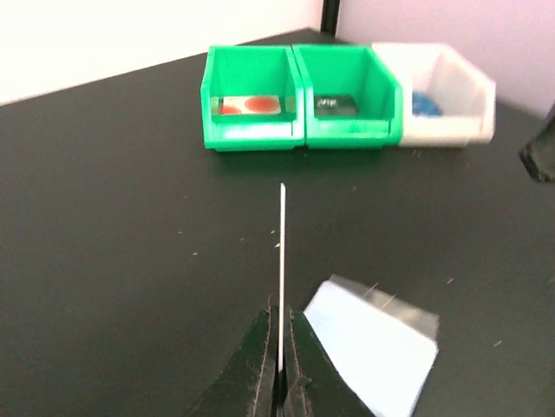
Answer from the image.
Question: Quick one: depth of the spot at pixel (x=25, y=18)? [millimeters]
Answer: 480 millimeters

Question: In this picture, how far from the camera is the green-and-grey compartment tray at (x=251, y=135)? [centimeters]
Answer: 40.2 centimeters

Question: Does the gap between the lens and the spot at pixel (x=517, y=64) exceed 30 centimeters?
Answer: Yes

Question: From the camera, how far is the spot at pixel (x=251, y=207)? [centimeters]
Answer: 36.5 centimeters

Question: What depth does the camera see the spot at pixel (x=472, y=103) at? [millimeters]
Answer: 447 millimeters

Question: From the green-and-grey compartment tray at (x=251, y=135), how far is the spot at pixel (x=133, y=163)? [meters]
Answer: 0.150 meters

